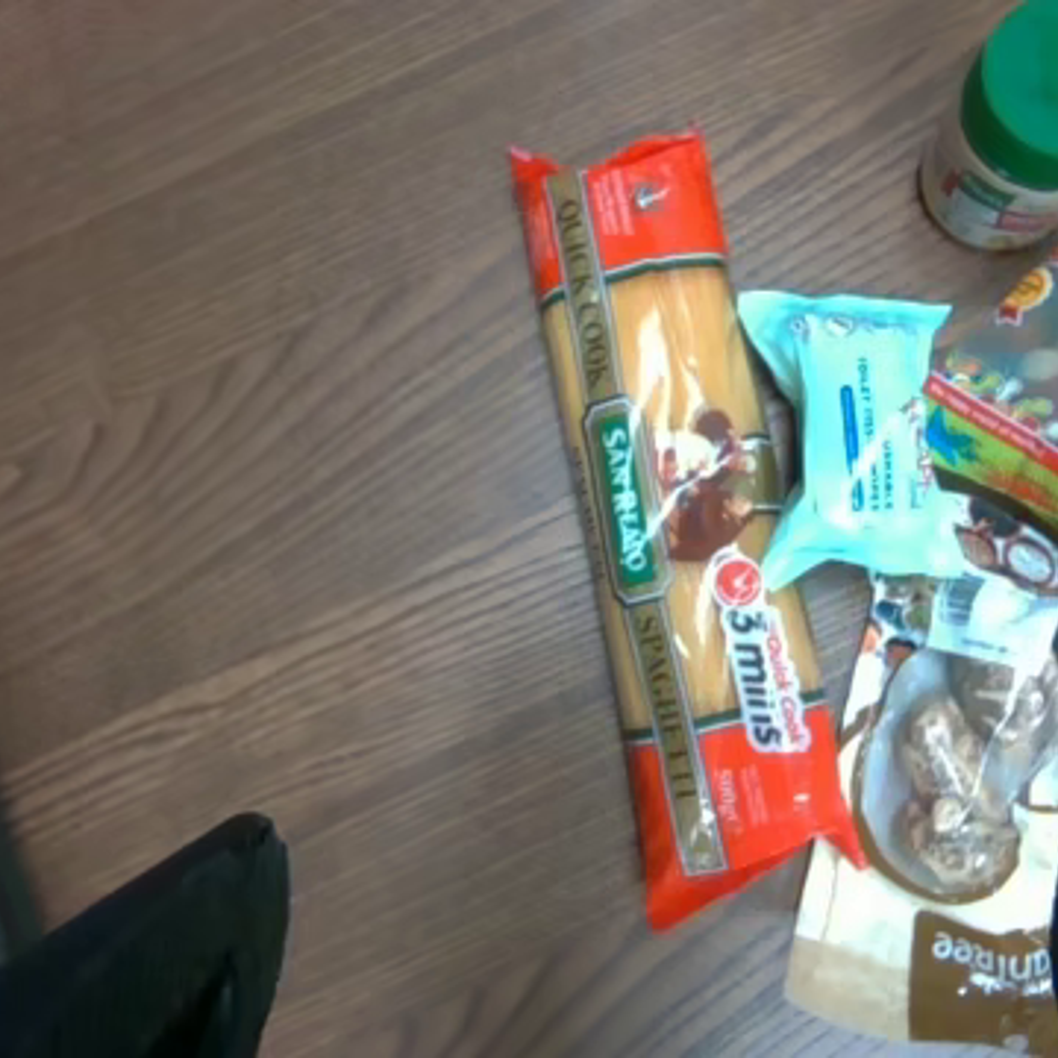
Q: How long is the pasta packet at (727, 721) physically?
A: 0.288 meters
Q: How far into the scene is the pasta packet at (727, 721), counting from the camera?
A: 0.356 meters
Q: Is the breadth of the pasta packet at (727, 721) smaller than 0.1 meters? (yes/no)
A: Yes
